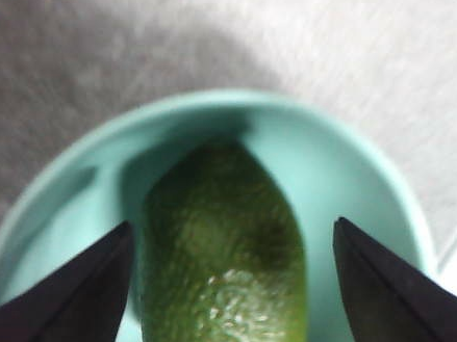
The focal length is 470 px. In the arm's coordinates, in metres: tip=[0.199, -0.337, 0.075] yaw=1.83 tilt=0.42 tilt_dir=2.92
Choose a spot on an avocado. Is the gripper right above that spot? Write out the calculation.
Avocado: at (221, 269)
Going straight down, the gripper lands at: (239, 233)
Offset right in the picture ≈ -0.005 m
Offset up in the picture ≈ -0.009 m
Picture right, in the arm's axes = (cos(yaw), sin(yaw)) = (cos(1.83), sin(1.83)) = (-0.256, 0.967)
Picture up, in the arm's axes = (-sin(yaw), cos(yaw)) = (-0.967, -0.256)
Move = offset right × picture right + offset up × picture up = -0.005 × (-0.256, 0.967) + (-0.009) × (-0.967, -0.256) = (0.010, -0.003) m
New position = tip + move = (0.199, -0.337) + (0.010, -0.003) = (0.209, -0.340) m
Distance to move = √(0.010² + (-0.003)²) = 0.010 m
Lined up (within 0.02 m)? 0.010 < 0.02, so yes
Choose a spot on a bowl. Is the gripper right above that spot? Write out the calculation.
Bowl: at (353, 183)
Going straight down, the gripper lands at: (239, 233)
Offset right in the picture ≈ 0.047 m
Offset up in the picture ≈ 0.007 m
Picture right, in the arm's axes = (cos(yaw), sin(yaw)) = (cos(1.83), sin(1.83)) = (-0.256, 0.967)
Picture up, in the arm's axes = (-sin(yaw), cos(yaw)) = (-0.967, -0.256)
Move = offset right × picture right + offset up × picture up = 0.047 × (-0.256, 0.967) + 0.007 × (-0.967, -0.256) = (-0.019, 0.044) m
New position = tip + move = (0.199, -0.337) + (-0.019, 0.044) = (0.180, -0.293) m
Distance to move = √((-0.019)² + 0.044²) = 0.048 m
Lined up (within 0.02 m)? 0.048 ≥ 0.02, so no
